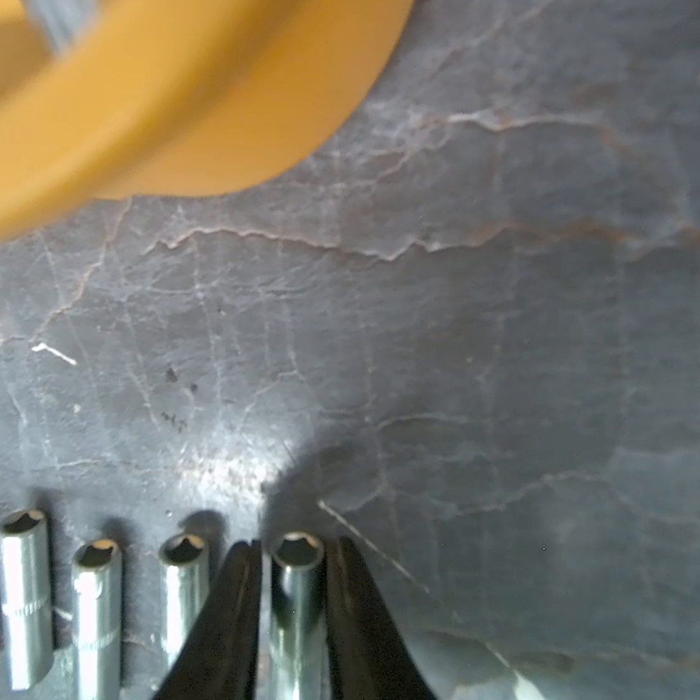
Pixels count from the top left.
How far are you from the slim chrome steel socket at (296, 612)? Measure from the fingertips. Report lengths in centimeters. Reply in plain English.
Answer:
Distance from the fingertips to the slim chrome steel socket at (296, 612): 1.5 cm.
